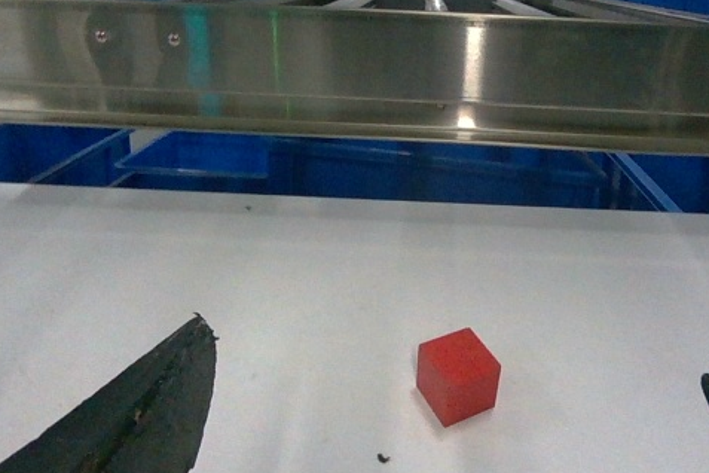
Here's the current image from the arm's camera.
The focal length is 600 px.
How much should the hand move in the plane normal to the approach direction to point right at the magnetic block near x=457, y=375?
right: 0.6in; down: 6.6in
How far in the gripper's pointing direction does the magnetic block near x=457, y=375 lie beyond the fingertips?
6.3in
